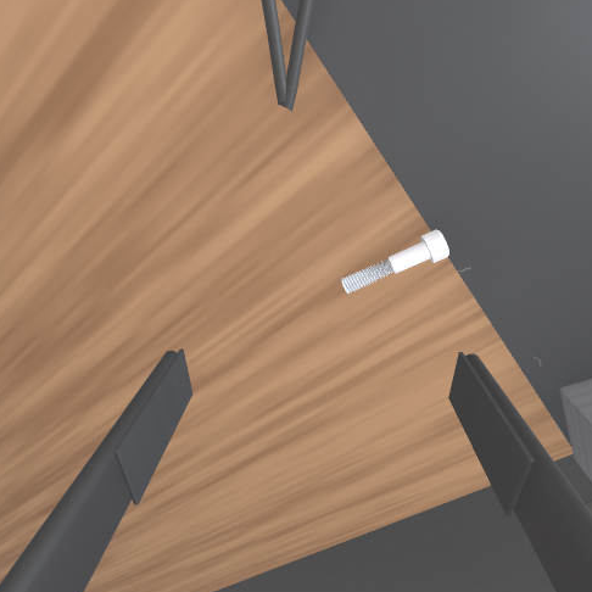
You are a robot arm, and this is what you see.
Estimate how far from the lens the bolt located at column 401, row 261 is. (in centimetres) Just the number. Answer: 10.1
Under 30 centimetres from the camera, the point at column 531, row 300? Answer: Yep.
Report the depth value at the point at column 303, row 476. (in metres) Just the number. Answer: 0.167
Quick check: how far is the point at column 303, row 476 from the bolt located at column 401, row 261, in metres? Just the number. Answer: 0.125
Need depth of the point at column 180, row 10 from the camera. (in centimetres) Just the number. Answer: 8.6
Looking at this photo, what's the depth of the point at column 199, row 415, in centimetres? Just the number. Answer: 15.1
